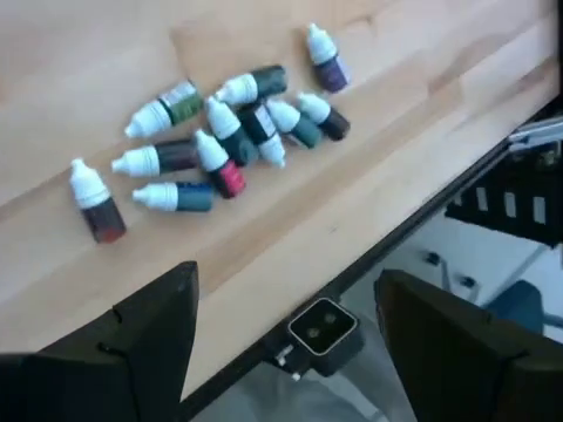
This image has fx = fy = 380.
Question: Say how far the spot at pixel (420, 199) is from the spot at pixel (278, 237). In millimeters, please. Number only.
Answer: 165

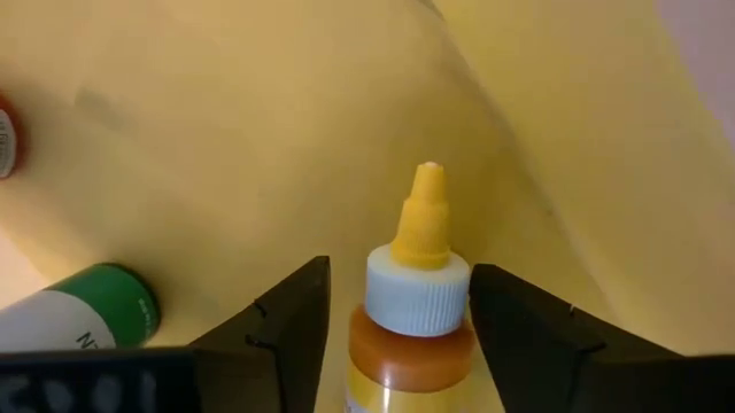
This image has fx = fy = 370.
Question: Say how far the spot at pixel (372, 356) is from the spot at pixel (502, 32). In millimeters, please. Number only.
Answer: 90

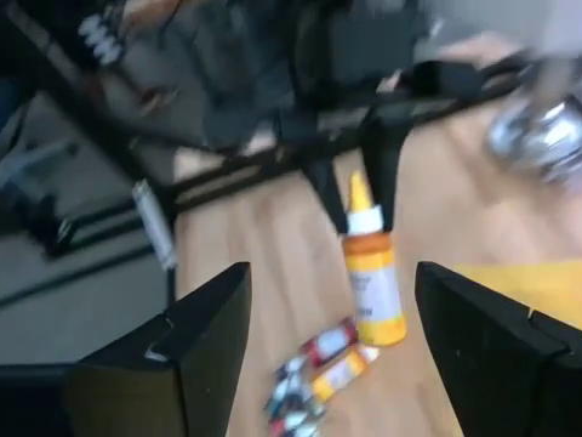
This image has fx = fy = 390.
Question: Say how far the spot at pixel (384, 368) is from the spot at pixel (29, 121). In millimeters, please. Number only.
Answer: 3299

